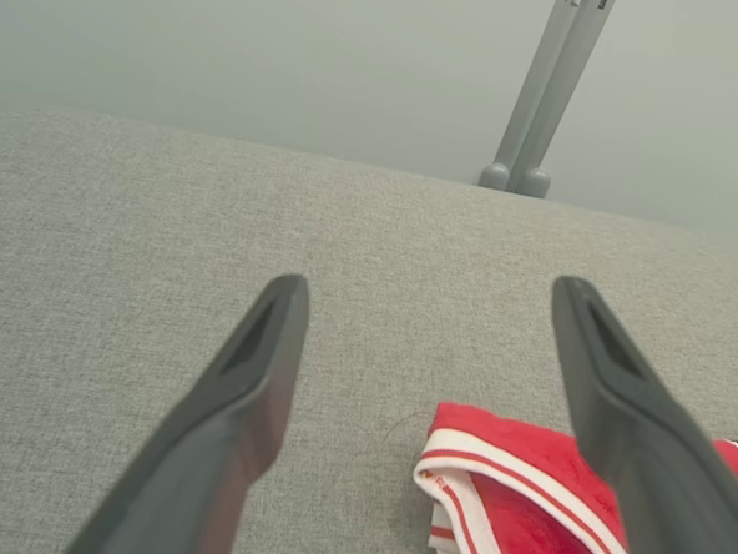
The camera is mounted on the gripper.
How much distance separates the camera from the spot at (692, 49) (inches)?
28 inches
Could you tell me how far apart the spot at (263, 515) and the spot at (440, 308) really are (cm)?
16 centimeters
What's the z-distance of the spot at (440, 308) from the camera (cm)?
35 centimeters
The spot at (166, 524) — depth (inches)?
3 inches
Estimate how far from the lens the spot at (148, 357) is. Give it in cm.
28 centimeters
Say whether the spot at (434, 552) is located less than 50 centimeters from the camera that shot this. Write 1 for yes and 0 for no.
1
